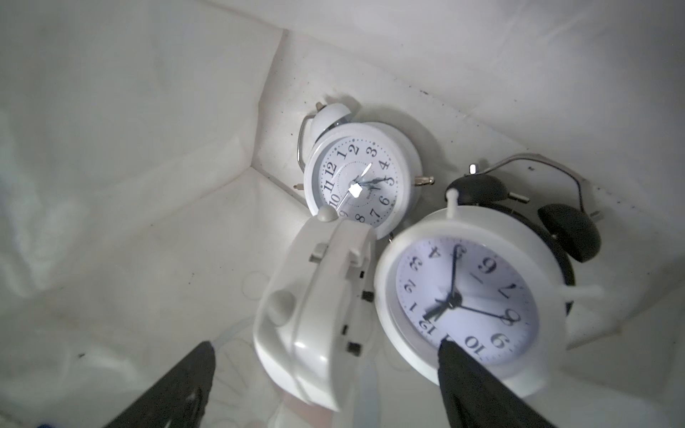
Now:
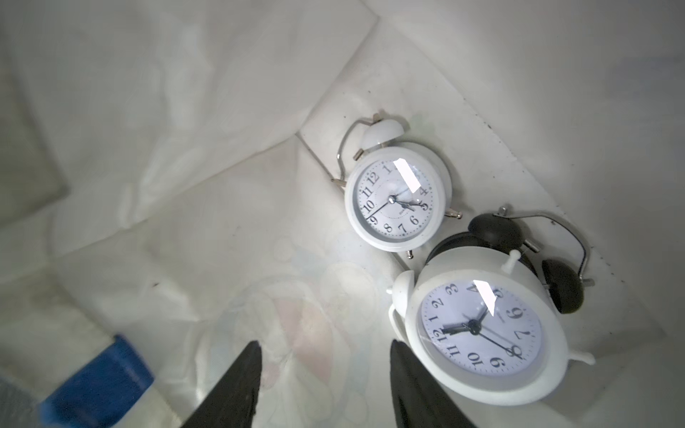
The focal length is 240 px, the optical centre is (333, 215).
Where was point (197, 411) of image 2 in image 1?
on the gripper
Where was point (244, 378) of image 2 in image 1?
on the gripper
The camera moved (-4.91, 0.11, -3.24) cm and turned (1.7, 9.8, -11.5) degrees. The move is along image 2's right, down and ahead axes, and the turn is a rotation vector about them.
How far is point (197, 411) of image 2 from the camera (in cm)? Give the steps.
In image 1: it moves with the camera, so can't triangulate
Depth by eye ~ 6.2 cm
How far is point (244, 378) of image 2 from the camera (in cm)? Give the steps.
In image 1: it moves with the camera, so can't triangulate
Depth by eye ~ 7.5 cm
